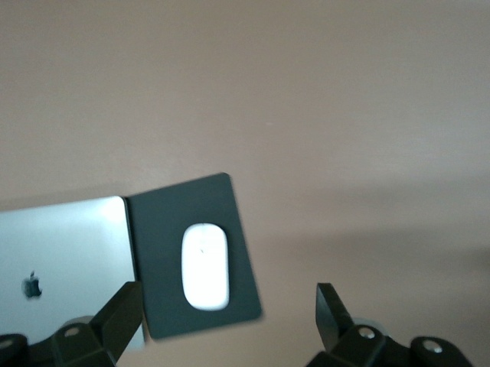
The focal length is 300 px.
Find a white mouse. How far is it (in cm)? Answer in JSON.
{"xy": [204, 246], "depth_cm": 38.8}
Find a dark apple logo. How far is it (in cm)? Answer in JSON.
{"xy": [31, 290], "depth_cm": 41.1}
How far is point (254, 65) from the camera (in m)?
0.401
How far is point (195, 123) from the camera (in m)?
0.406
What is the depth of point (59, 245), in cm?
40.7
